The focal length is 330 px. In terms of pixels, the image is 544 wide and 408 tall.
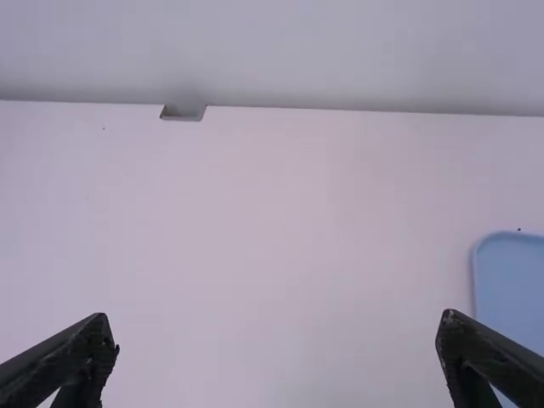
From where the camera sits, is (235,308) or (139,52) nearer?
(235,308)

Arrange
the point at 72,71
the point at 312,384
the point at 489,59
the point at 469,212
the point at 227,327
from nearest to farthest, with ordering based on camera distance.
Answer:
the point at 312,384 → the point at 227,327 → the point at 469,212 → the point at 489,59 → the point at 72,71

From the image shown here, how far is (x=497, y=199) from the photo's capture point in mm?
354

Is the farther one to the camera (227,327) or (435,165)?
(435,165)

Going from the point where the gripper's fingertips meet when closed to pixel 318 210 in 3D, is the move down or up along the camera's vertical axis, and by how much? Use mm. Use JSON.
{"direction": "up", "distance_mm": 32}

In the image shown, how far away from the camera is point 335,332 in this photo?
302 millimetres

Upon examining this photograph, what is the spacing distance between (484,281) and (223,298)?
0.815ft

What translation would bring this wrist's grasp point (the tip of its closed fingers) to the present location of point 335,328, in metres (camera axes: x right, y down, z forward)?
(0.056, 0.076, 0.210)

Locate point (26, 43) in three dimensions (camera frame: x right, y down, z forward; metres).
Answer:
(-0.351, -0.234, 0.471)

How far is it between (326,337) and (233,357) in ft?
0.28

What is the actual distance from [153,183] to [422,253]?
32.0cm

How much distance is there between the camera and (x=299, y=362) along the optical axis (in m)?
0.29

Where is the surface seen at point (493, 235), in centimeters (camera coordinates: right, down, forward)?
(21.7, 2.8, 32.6)

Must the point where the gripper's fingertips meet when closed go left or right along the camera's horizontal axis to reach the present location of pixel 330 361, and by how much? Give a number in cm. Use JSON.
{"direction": "right", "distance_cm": 4.9}

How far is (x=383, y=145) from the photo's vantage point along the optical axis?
1.341 feet

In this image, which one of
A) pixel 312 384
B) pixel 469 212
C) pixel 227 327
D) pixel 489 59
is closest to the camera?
pixel 312 384

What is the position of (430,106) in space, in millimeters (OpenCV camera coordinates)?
(211, -136, 445)

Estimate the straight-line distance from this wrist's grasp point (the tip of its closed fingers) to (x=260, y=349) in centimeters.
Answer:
22.8

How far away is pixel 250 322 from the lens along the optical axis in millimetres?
315

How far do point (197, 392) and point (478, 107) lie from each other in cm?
46.7

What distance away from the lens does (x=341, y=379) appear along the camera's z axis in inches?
11.12

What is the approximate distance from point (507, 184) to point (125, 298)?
42.7 centimetres

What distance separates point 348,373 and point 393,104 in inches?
13.52

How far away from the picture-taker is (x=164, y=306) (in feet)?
1.09

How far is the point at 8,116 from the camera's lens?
51.8 cm

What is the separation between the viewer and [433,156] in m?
0.39

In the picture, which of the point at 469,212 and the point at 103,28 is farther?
the point at 103,28
